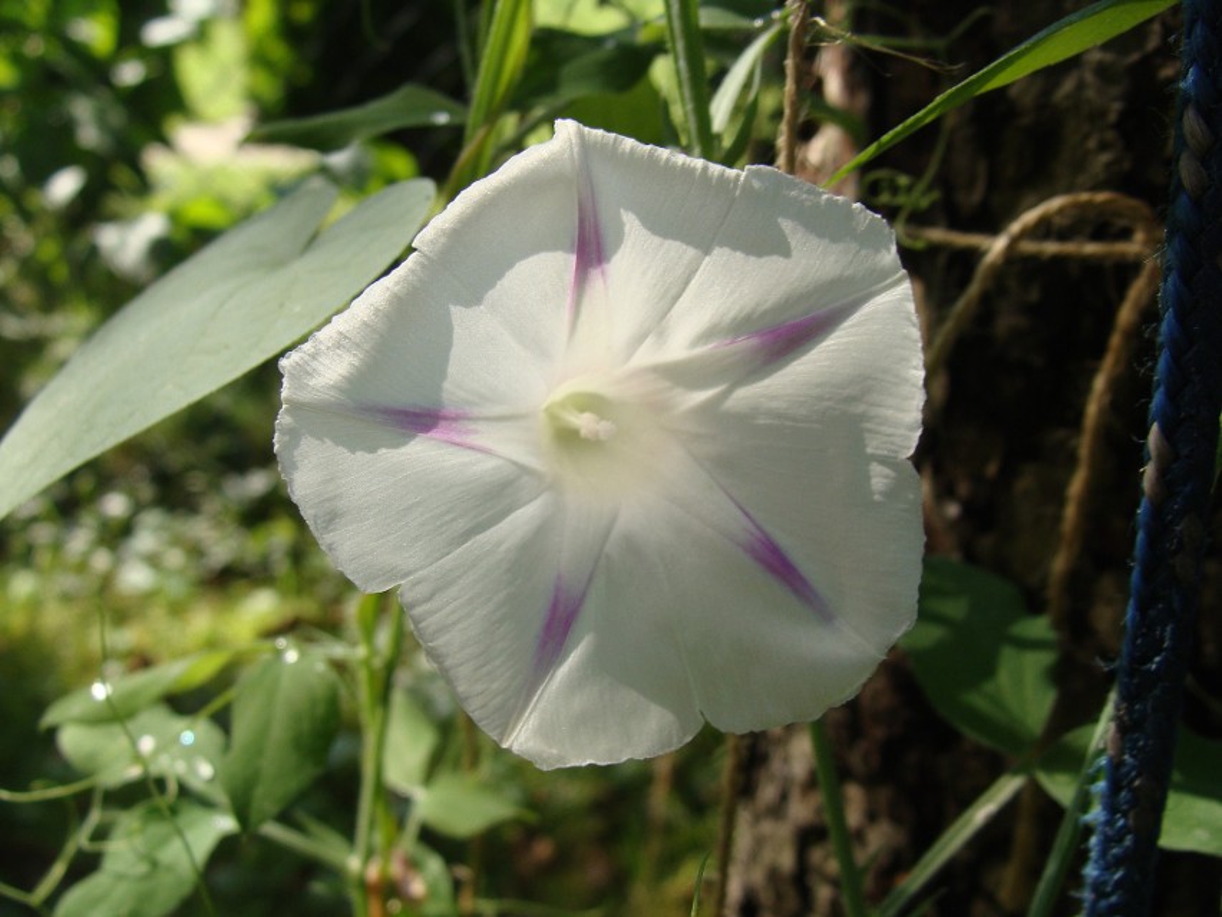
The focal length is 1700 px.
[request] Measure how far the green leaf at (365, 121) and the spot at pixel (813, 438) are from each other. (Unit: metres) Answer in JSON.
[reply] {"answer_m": 0.09}
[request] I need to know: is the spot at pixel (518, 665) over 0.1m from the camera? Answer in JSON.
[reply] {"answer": true}
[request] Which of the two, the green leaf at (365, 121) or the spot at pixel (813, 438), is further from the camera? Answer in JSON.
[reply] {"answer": "green leaf at (365, 121)"}
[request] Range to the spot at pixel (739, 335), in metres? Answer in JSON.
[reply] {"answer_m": 0.18}
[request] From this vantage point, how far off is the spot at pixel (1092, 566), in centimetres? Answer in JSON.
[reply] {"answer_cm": 25}
